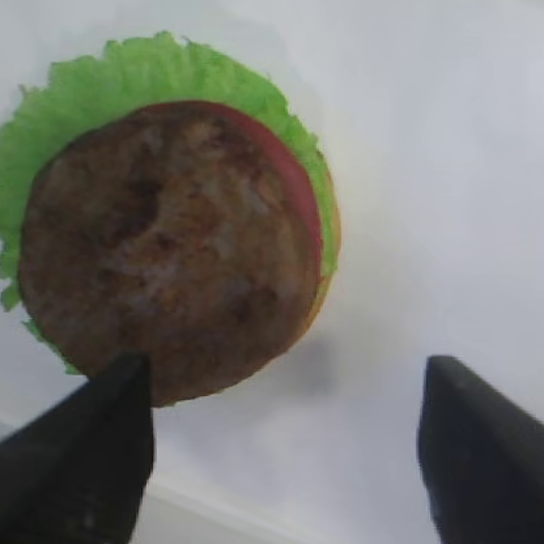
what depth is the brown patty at 18.9 cm
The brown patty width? 9.0 cm
